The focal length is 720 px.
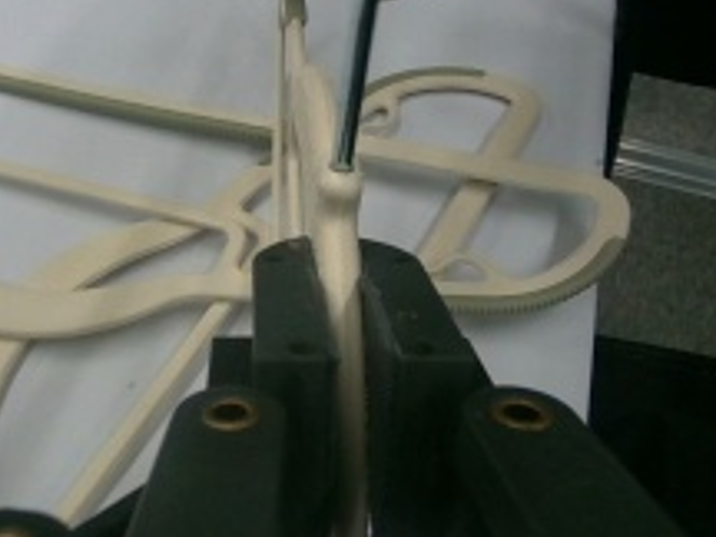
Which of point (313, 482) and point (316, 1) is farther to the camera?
point (316, 1)

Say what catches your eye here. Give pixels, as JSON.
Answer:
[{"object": "raised cream hanger", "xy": [339, 263]}]

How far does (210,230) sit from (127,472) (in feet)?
0.314

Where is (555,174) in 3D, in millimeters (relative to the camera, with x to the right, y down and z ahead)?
(80, -39, 309)

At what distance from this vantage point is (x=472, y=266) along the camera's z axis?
282 millimetres

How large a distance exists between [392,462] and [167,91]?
272 millimetres

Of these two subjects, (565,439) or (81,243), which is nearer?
(565,439)

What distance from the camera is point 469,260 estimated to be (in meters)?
0.281

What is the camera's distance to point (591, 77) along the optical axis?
1.175ft

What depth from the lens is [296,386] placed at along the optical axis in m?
0.079

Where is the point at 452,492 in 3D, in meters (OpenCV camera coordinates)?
(0.010, 0.024, 0.080)

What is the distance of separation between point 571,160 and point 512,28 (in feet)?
0.299

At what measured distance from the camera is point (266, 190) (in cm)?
28.9

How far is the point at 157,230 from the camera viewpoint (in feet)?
0.875

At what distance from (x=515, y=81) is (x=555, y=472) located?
0.303 m

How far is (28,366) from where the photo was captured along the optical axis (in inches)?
9.13

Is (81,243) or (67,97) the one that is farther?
(67,97)

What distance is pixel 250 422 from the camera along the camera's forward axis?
0.231 feet
